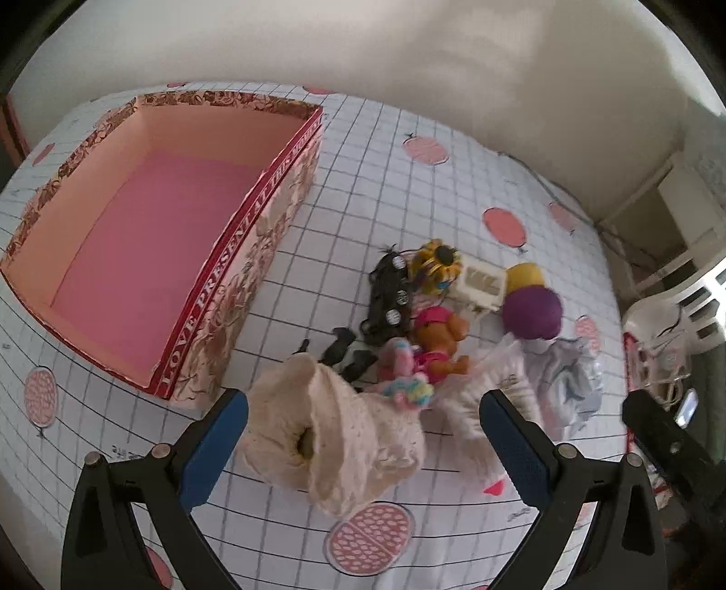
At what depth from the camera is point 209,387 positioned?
0.160m

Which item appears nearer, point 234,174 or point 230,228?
point 230,228

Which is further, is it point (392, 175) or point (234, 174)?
point (392, 175)

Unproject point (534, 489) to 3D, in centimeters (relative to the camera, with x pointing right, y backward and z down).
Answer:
(4.8, -5.3, 5.2)

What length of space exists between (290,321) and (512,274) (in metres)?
0.220

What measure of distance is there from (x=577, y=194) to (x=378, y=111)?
45.5 centimetres

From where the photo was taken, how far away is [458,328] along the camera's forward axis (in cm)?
20.9

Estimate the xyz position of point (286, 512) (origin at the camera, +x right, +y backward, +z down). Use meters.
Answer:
(-0.054, -0.148, 0.151)

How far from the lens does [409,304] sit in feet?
0.720

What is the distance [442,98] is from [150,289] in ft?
1.875

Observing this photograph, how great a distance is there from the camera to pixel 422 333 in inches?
8.16

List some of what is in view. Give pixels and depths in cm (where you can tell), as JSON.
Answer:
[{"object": "cream cloth", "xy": [331, 427], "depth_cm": 12.5}, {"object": "checked tablecloth", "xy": [344, 190], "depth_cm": 28.5}, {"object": "cotton swab pack", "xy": [495, 386]}]

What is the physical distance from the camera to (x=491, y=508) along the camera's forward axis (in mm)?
176

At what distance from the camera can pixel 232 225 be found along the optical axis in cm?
14.0

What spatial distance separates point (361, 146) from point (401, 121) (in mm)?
117

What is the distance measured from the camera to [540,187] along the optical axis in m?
0.409

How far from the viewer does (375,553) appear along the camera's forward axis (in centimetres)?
14.3

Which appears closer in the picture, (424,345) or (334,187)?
(424,345)
